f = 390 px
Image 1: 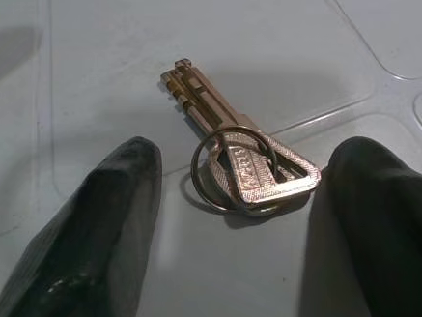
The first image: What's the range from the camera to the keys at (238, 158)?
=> 106 mm
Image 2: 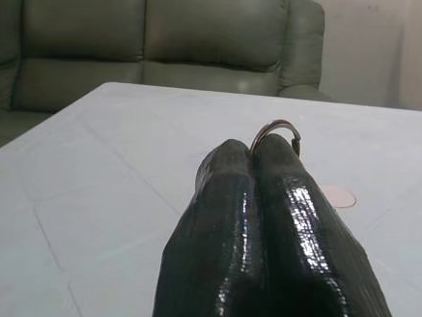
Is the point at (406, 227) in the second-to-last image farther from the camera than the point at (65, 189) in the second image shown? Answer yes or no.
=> no
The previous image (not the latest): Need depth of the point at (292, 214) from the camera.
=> 103 mm
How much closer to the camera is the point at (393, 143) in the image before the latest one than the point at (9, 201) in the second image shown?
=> 240 mm
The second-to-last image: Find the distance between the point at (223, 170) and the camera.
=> 107 mm
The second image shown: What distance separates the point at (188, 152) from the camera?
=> 480 mm
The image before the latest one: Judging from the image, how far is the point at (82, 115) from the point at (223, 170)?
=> 48 mm
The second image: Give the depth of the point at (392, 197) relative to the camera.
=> 408 mm
